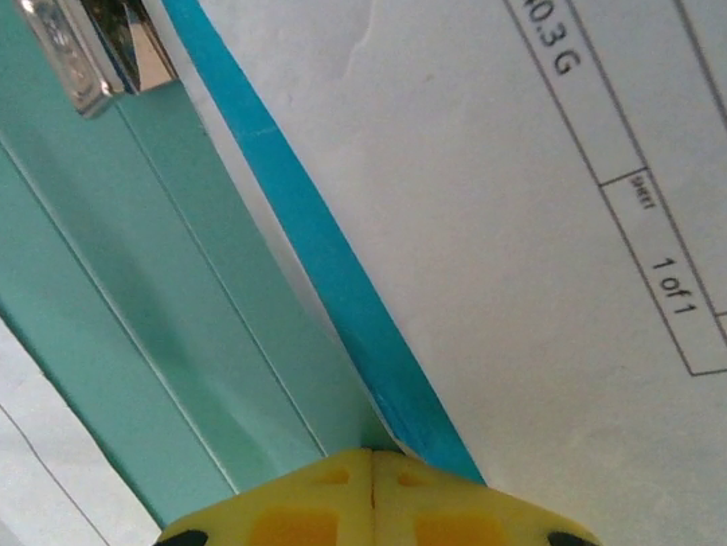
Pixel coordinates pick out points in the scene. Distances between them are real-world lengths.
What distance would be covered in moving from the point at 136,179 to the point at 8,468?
2.81 inches

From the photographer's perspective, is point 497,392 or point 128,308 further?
point 128,308

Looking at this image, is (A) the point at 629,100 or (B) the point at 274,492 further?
(B) the point at 274,492

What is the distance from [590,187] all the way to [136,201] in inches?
2.50

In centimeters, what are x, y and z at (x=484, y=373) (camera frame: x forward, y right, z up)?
(6.9, 1.6, -1.3)

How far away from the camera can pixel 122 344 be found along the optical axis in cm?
9.3

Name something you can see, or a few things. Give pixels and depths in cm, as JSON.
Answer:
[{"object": "blue sheet", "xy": [305, 245], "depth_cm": 7.1}]

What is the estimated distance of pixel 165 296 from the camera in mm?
87

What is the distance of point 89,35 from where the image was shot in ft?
0.211

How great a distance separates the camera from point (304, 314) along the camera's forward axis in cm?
7.8

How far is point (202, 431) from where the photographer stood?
9.7 cm

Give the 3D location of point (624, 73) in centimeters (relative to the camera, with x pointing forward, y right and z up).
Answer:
(4.8, 2.4, 1.8)

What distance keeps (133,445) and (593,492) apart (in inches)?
3.22

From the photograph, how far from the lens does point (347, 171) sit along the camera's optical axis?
0.063 metres

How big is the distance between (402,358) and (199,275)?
35 mm

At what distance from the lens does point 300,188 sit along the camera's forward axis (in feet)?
0.219

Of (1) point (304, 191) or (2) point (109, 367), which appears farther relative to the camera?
(2) point (109, 367)

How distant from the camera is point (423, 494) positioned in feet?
0.238
